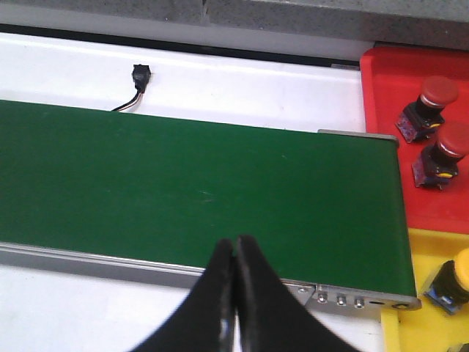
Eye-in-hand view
Input: In a coordinate system for this image where y increases upward, would the yellow button at pixel (462, 259) get a lower y value than the red button at pixel (440, 91)?
Output: yes
Input: The yellow plastic tray at pixel (427, 329) would fall on which page of a book spread, right or left, if the image is printed as-is?
Output: right
Input: A puck slides from the yellow button at pixel (462, 259) horizontally toward the right border of the image. Will it go over the image's central vertical line?
Output: no
Input: Which direction, left or right, would a camera pan that heads toward the red button at pixel (440, 91)?
Output: right
Input: Suppose the image is cut in two down the middle and only the right piece is saved. Is the yellow button at pixel (462, 259) in the saved piece?
Output: yes
